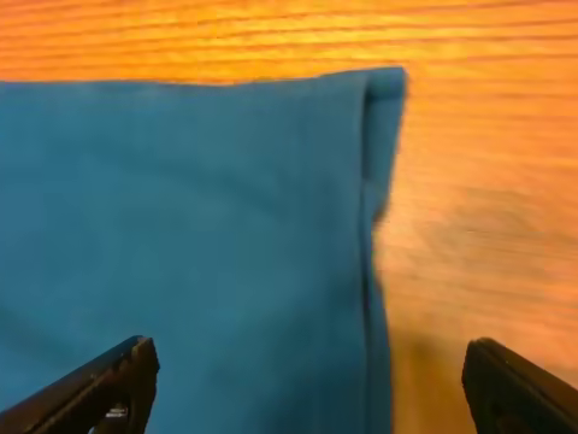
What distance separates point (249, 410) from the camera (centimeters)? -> 16.7 centimeters.
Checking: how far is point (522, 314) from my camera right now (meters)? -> 0.151 meters.
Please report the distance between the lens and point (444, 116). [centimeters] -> 17.5 centimeters.
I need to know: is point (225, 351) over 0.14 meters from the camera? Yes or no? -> Yes.
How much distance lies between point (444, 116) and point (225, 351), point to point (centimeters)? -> 14.5 centimeters.
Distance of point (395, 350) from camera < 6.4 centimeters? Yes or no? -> No.
